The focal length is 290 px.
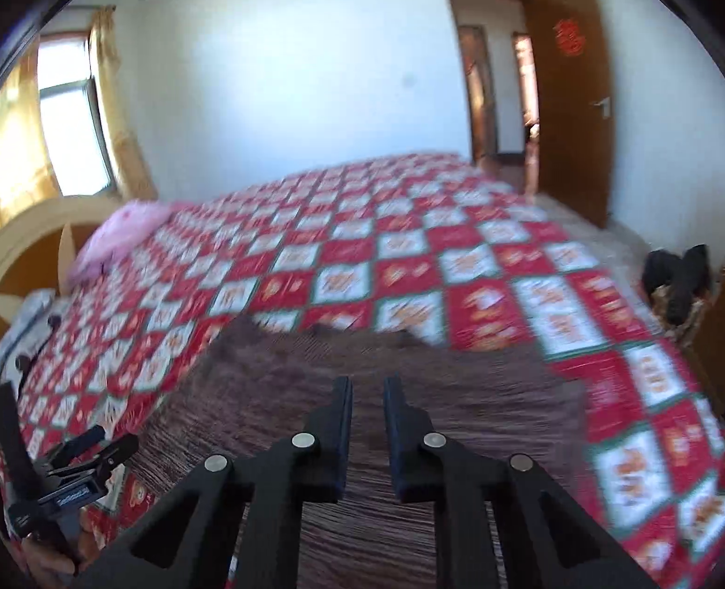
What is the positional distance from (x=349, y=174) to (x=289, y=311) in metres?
0.81

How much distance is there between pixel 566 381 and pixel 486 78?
13.736 ft

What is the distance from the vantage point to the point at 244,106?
1.73 meters

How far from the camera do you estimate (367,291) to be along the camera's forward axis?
0.41m

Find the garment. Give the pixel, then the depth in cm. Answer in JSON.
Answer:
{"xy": [362, 386], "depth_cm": 26.7}

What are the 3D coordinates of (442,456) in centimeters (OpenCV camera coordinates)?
(2.0, 4.0, 6.0)

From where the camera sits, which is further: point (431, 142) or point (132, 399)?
point (431, 142)

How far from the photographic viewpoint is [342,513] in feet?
0.57

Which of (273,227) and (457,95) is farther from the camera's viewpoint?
(457,95)

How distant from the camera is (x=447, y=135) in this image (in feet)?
6.34

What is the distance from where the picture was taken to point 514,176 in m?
2.80

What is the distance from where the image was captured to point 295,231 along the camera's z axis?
631mm

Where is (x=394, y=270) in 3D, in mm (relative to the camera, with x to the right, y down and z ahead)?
(49, -36, 435)

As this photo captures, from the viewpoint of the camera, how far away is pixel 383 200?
0.70 m

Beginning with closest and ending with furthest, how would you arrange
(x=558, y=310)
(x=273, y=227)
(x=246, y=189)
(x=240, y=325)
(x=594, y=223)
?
(x=558, y=310) < (x=240, y=325) < (x=273, y=227) < (x=246, y=189) < (x=594, y=223)

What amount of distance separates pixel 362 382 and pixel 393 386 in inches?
6.91

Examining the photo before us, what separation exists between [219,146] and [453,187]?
6.697 ft

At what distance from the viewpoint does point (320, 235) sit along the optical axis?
589mm
